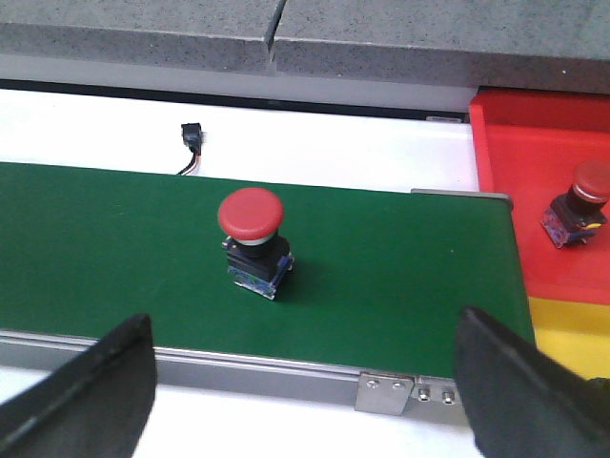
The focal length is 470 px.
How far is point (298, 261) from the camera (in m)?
0.336
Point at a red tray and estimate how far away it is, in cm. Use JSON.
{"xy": [532, 135], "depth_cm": 51.0}
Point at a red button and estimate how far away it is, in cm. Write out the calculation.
Position in the image: (251, 214)
Endpoints: (218, 213), (282, 213)
Size in pixels = 282 - 218 = 64 px
Real size ≈ 3.5 cm
Distance from the camera = focal length · real size / size in pixels = 470 · 3.5 / 64 = 25.7 cm
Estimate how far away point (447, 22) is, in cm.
48.3
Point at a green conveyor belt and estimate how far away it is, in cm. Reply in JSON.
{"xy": [102, 245], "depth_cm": 34.9}
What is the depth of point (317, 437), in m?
0.328
